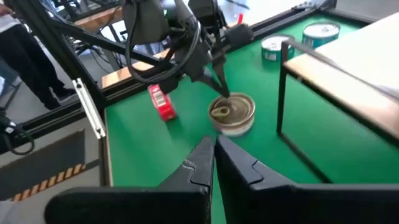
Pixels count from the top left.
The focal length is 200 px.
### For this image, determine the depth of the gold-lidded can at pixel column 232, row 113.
39.3 cm.

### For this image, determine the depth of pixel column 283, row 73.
27.7 cm.

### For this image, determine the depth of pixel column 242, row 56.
57.3 cm.

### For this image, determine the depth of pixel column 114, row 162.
40.7 cm.

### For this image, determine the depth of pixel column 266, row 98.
43.5 cm.

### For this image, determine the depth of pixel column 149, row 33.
27.0 cm.

